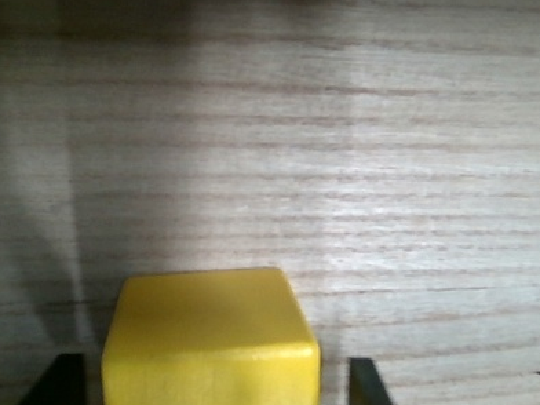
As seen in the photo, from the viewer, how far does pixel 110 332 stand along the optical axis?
0.402 feet

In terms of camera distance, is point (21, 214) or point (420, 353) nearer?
point (21, 214)

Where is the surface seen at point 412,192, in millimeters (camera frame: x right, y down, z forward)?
(44, -3, 167)

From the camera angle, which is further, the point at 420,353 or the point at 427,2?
the point at 420,353

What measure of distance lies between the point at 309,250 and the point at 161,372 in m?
0.065

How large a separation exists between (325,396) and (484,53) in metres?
0.119

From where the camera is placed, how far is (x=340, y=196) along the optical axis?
6.40 inches

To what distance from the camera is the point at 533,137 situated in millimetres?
170

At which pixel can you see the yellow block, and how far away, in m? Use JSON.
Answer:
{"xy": [208, 383], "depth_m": 0.116}

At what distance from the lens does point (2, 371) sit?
158 mm

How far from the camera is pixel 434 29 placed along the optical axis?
156 millimetres

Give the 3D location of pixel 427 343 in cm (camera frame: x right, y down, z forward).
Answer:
(5.2, 4.7, 18.0)

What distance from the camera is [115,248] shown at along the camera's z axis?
15.5 centimetres

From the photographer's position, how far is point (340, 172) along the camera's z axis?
0.161 m

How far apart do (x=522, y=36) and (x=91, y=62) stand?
0.418ft

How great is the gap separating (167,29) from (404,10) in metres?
0.068

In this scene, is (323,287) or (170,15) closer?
(170,15)

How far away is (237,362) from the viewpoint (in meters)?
0.116
